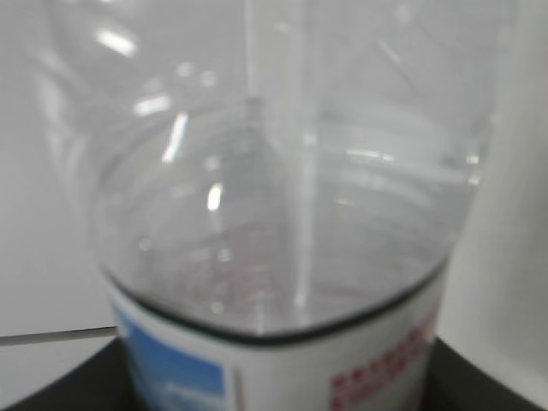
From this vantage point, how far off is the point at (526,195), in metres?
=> 0.184 metres.
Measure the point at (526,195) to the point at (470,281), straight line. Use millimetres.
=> 67 millimetres.
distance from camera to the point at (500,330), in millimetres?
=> 209 millimetres.
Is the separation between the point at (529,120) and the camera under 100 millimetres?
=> No.
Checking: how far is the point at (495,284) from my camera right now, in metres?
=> 0.210 metres.
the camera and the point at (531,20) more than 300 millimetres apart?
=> No.
